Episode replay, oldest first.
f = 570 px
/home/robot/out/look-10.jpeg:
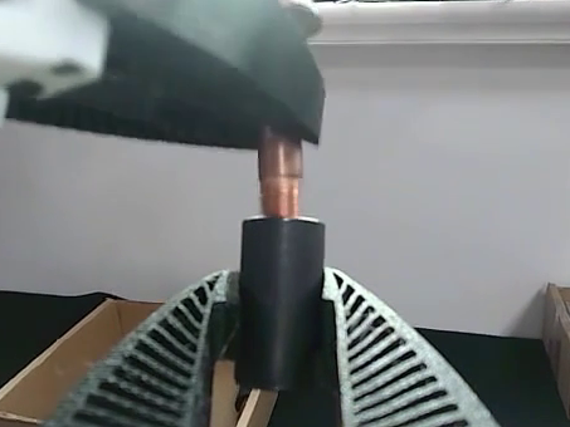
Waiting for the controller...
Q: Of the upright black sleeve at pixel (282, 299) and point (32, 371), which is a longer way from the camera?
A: Point (32, 371)
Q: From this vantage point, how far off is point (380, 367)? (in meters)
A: About 0.10 metres
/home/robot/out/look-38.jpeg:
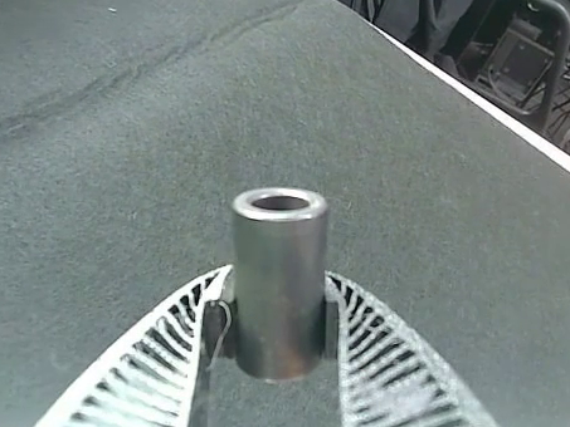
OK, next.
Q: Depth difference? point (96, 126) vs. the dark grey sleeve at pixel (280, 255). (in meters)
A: About 0.20 metres
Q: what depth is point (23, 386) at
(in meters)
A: About 0.22 metres
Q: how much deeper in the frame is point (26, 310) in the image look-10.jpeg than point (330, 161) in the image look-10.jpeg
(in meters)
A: About 0.09 metres
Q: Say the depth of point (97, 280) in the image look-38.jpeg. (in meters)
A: About 0.26 metres
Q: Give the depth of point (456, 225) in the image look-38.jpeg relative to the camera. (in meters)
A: About 0.35 metres
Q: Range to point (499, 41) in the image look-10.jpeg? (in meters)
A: About 0.41 metres
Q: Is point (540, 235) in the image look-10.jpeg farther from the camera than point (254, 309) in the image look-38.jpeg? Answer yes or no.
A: Yes
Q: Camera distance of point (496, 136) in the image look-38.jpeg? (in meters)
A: About 0.42 metres
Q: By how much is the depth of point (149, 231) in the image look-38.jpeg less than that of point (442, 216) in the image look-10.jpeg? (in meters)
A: 0.20 metres
